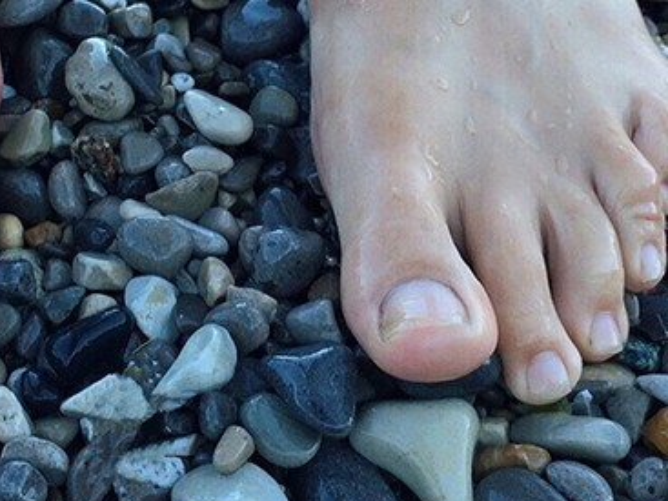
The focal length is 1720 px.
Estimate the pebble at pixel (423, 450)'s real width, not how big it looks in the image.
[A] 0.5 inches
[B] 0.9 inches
[B]
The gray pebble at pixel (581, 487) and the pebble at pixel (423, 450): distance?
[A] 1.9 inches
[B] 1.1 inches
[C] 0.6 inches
[B]
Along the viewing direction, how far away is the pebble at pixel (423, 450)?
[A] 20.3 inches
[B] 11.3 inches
[B]
